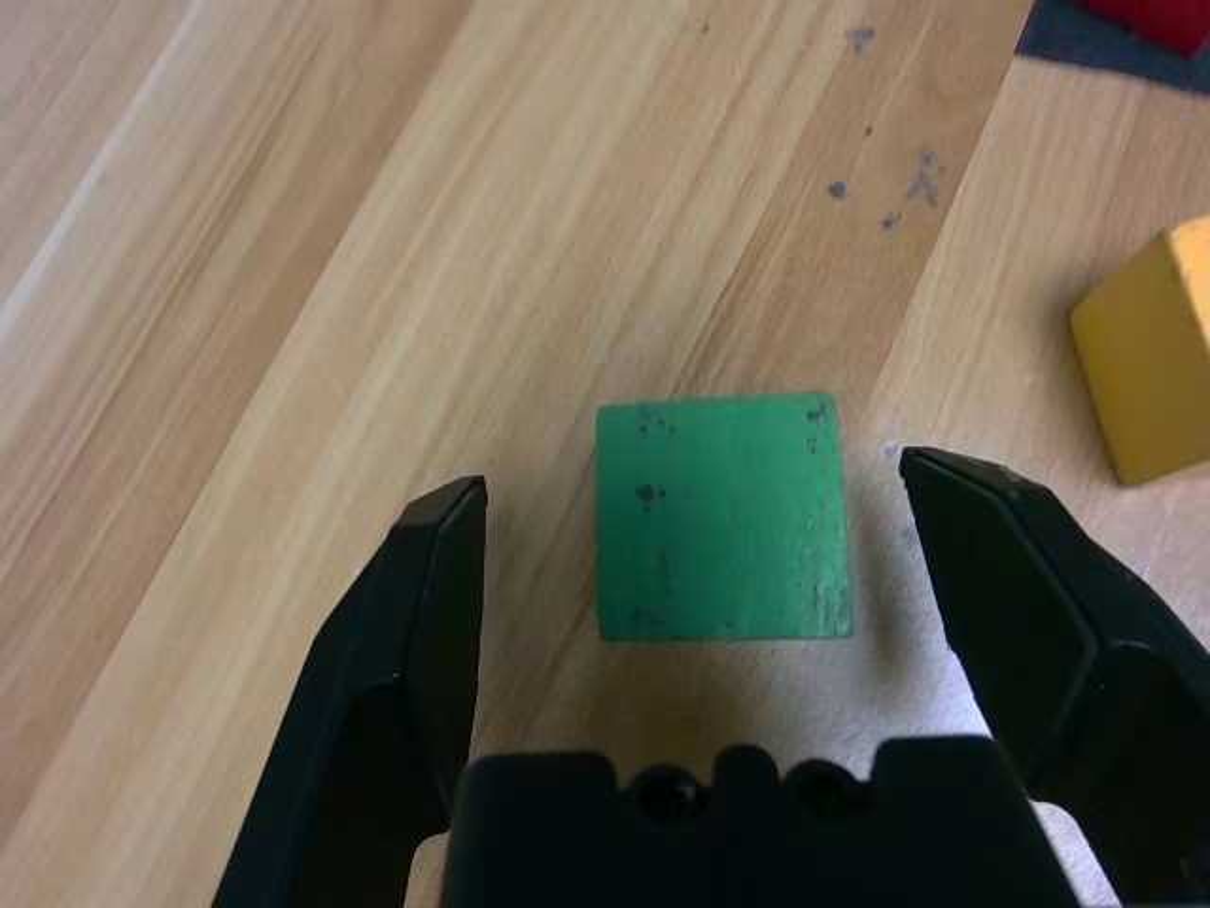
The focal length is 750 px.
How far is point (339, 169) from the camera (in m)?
0.209
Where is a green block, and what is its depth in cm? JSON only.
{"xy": [721, 492], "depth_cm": 12.6}
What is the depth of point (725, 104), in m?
0.192
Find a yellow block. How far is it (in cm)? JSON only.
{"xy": [1140, 326], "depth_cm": 13.6}
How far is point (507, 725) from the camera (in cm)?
16.2
